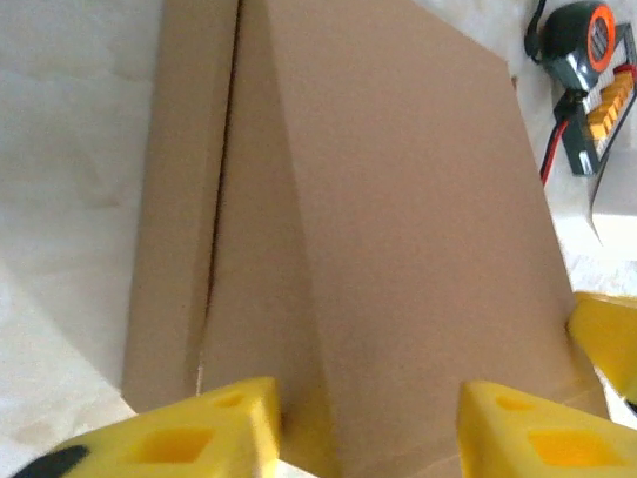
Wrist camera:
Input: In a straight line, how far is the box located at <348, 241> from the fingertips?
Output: 0.037 metres
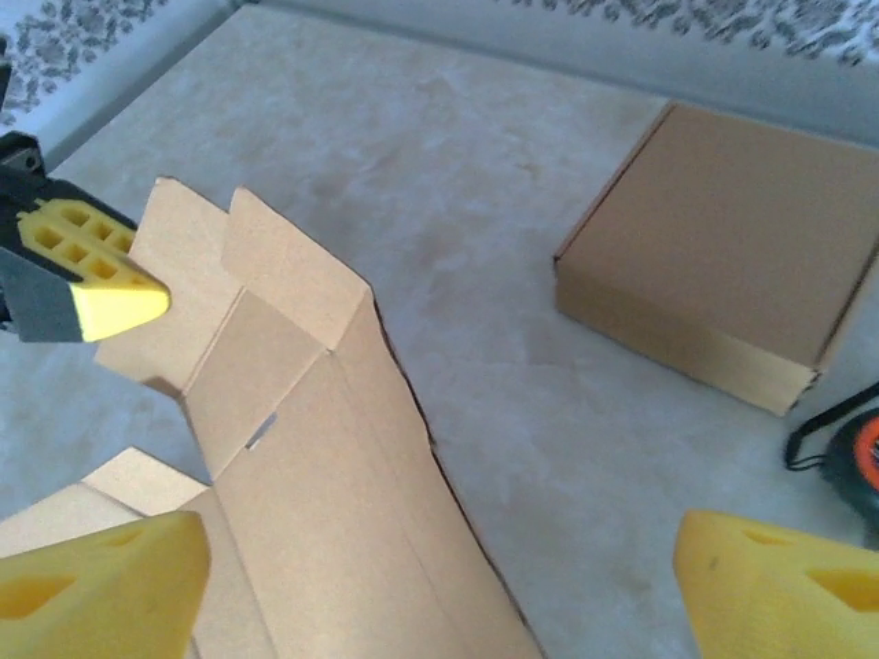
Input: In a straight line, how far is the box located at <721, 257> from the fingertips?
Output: 0.272 metres
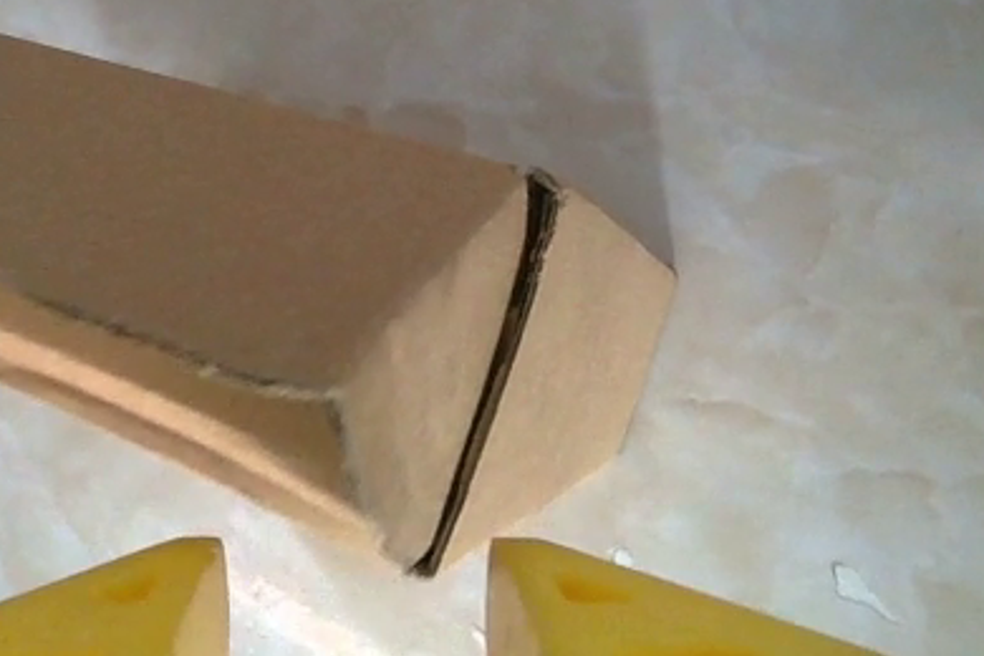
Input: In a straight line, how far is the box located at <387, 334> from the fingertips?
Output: 0.025 metres
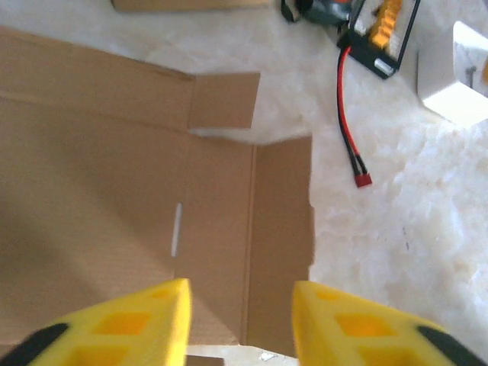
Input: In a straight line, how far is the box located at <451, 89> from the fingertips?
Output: 0.328 metres
